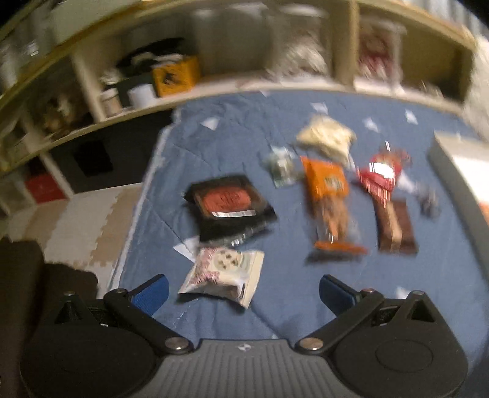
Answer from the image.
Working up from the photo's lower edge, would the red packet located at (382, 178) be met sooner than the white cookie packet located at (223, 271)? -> No
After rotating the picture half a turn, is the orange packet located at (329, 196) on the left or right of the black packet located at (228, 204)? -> Left
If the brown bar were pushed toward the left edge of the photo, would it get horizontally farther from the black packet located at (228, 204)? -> No
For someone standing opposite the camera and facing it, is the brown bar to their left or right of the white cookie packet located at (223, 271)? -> Left
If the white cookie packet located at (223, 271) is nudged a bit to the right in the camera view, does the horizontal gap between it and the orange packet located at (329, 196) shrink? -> Yes
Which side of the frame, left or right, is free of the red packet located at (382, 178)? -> Left
